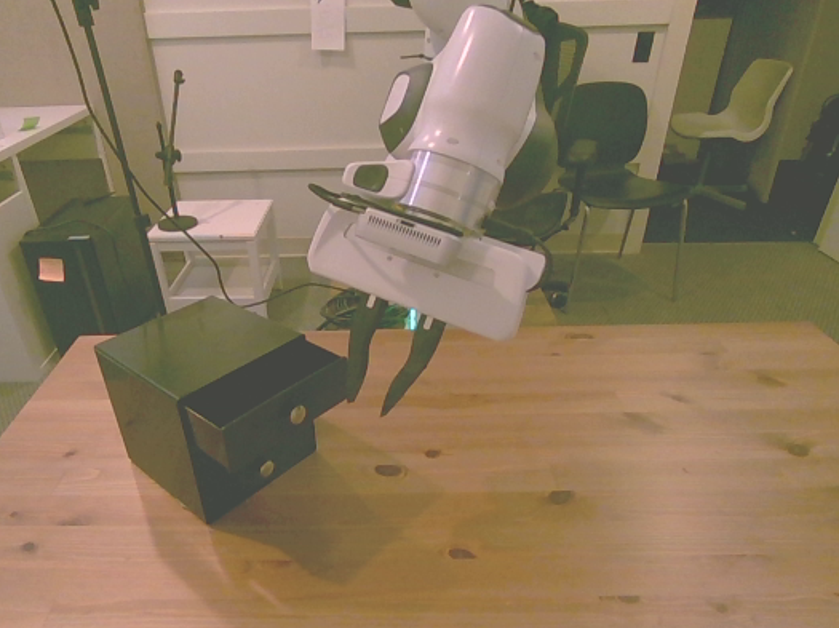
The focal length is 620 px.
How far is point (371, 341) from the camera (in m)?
0.57
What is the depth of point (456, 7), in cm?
67.3
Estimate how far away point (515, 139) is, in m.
0.51
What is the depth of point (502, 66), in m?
0.48
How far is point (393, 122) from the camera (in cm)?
56.2
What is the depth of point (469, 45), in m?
0.49
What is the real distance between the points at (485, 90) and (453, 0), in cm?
25.9
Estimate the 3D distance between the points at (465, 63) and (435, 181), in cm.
9.4
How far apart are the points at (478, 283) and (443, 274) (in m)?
0.03
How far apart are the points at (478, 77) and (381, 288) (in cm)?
18.4
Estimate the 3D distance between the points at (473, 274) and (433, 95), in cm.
15.0
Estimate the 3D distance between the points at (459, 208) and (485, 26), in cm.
14.1
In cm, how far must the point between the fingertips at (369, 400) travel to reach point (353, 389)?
1.9
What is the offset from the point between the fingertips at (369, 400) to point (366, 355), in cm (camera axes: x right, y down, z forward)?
-0.3, -4.1, 0.3
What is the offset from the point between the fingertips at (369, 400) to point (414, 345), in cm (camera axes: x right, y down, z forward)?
3.9, -4.9, -2.8
